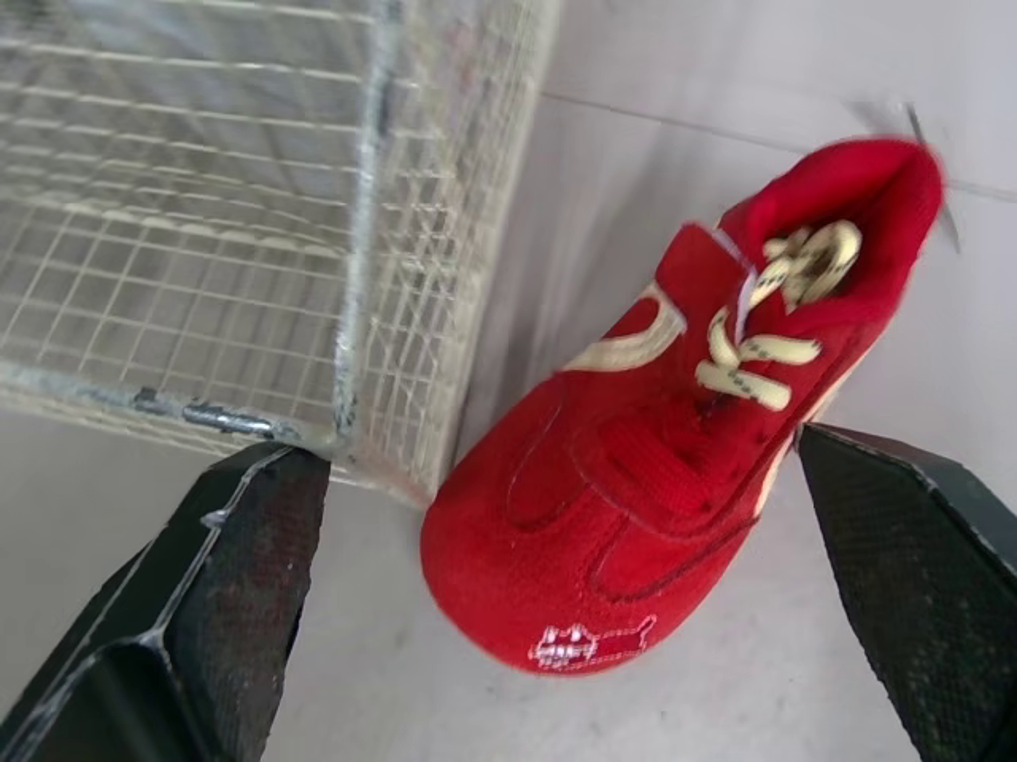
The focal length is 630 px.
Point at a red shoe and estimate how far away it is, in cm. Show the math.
Position in the image: (595, 516)
Opposite edges: (476, 641), (933, 160)
Size in pixels = √((933 − 476)² + (641 − 160)²) = 663 px
Real size ≈ 16.5 cm
Depth = focal length × real size / size in pixels = 630 × 16.5 / 663 = 15.7 cm
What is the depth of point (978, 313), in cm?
18.2
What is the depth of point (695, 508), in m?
0.14
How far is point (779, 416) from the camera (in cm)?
14.0
